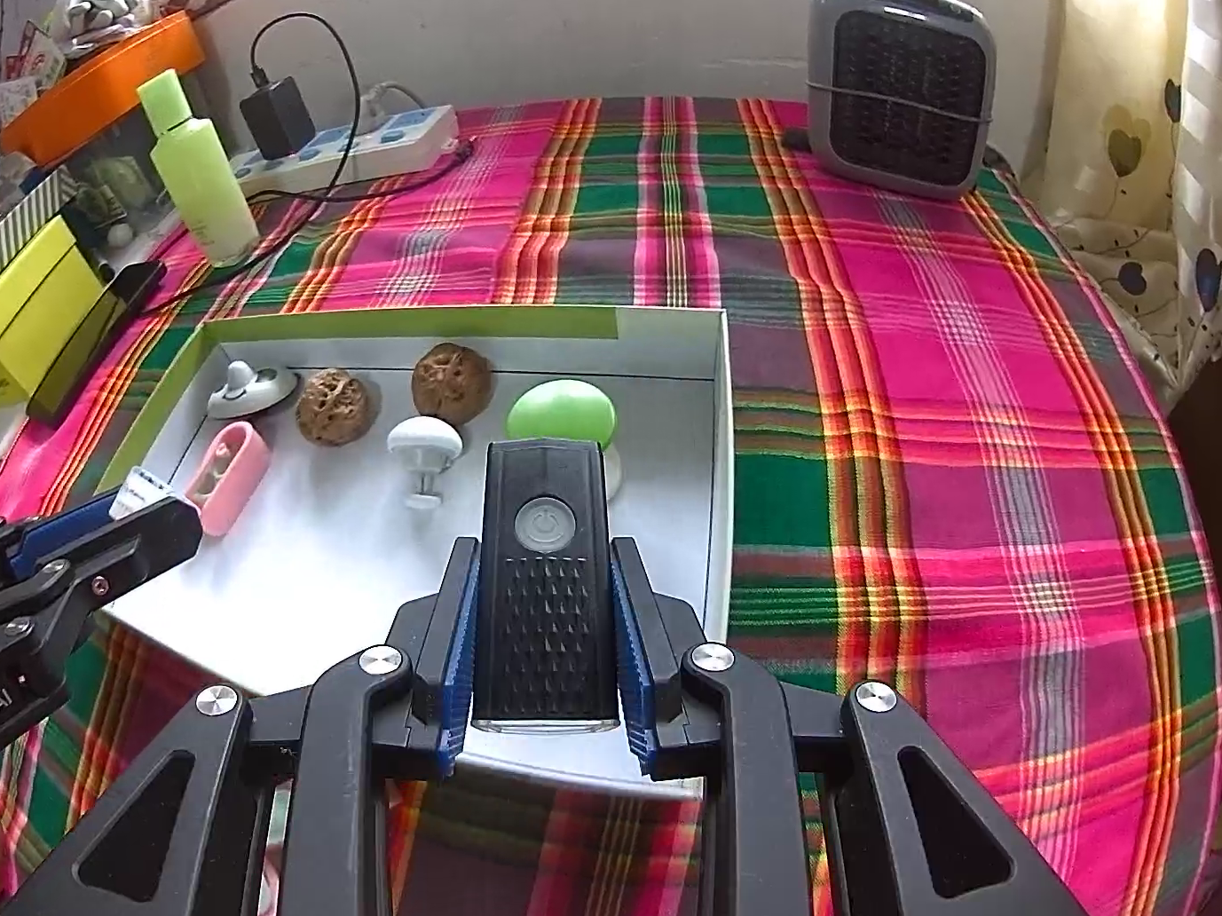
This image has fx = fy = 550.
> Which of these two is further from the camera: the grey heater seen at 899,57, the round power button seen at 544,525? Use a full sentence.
Of the grey heater seen at 899,57 and the round power button seen at 544,525, the camera is farther from the grey heater.
